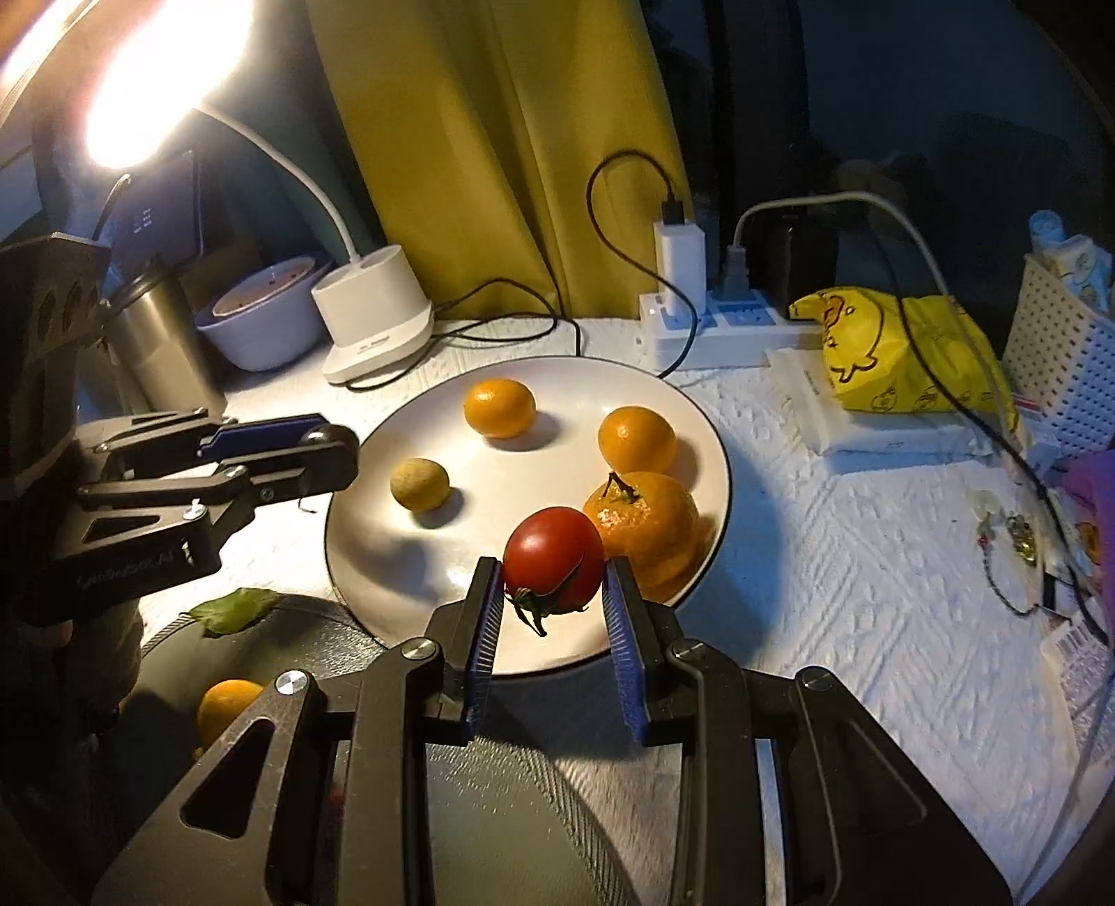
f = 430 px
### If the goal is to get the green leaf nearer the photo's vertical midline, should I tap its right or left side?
left

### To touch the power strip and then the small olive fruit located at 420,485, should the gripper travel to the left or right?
left

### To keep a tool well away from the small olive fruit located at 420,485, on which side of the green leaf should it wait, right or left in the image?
left

